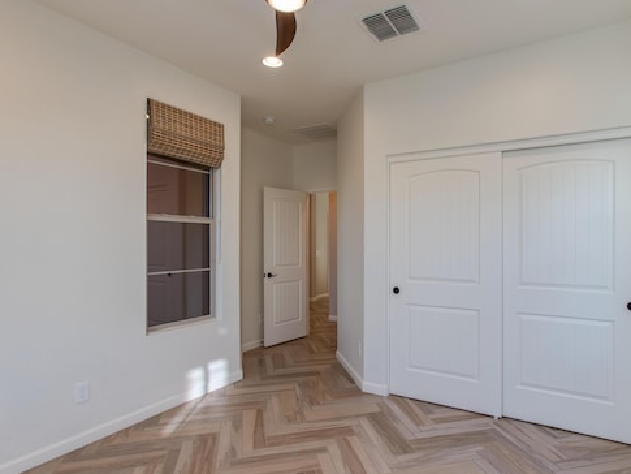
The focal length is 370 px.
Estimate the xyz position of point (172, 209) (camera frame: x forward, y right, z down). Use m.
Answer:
(3.11, -1.14, -0.22)

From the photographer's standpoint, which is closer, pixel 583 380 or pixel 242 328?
pixel 583 380

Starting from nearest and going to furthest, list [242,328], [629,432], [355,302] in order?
[629,432]
[355,302]
[242,328]

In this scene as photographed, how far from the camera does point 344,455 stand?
223 cm

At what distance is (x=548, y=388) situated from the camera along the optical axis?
2419 mm

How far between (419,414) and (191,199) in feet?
8.29

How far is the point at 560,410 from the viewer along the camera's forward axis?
237 centimetres

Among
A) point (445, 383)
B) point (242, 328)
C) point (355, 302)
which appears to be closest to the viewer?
point (445, 383)

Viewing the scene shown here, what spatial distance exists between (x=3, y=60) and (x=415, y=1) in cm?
229

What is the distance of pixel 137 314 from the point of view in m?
2.76

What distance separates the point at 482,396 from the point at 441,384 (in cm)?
31

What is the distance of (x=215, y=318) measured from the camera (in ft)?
10.9

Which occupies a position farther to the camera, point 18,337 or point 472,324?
point 472,324

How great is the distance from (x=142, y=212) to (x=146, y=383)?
1.24 m

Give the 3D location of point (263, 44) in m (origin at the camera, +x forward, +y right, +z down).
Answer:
(2.60, -0.35, -1.32)

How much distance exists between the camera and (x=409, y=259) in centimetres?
297

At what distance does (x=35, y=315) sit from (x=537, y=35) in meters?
3.55

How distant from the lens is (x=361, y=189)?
324 cm

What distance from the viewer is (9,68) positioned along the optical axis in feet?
7.25

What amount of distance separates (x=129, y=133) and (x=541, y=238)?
117 inches

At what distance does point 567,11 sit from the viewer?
206cm

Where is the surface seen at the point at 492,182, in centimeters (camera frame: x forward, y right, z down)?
(261, 130, -40)

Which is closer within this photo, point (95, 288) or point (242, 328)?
point (95, 288)
